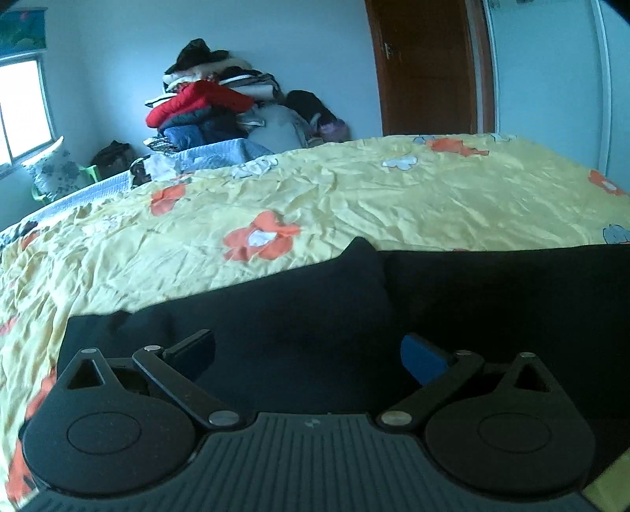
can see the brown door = yes
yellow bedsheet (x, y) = [354, 197]
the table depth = not in frame
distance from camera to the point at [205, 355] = 11.5 cm
